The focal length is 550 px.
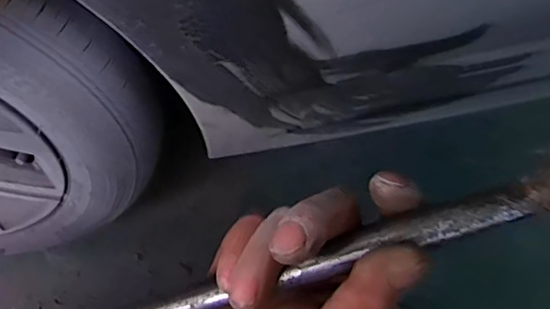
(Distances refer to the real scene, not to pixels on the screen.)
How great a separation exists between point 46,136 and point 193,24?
0.197 m

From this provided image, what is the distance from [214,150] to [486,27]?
0.256m

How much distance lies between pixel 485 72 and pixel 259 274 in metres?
0.324

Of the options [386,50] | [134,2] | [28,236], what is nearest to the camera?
[134,2]

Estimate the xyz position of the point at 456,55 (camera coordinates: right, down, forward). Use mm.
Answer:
(137, -76, 440)

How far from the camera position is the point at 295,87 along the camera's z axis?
0.428 m

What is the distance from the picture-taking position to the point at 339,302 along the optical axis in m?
0.243

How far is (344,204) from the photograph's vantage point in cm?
25.4

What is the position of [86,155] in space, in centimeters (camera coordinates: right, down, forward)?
(-17.1, 0.1, 47.7)

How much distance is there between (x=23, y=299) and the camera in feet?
2.365

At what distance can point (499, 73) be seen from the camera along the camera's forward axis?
494 millimetres

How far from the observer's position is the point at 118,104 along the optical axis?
0.442 meters

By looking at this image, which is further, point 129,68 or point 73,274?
point 73,274

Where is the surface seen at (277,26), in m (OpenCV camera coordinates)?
(0.000, -0.081, 0.348)

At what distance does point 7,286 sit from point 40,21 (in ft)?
1.684

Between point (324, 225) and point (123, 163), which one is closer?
point (324, 225)

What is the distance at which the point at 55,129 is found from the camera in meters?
0.433

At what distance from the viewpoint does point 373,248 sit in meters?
0.243

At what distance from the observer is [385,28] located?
1.257ft

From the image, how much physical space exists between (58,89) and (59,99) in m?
0.012

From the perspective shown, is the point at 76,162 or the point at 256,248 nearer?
the point at 256,248

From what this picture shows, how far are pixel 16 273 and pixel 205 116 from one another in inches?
18.58

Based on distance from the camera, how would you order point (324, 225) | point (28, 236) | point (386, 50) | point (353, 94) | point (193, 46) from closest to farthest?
point (324, 225) → point (193, 46) → point (386, 50) → point (353, 94) → point (28, 236)
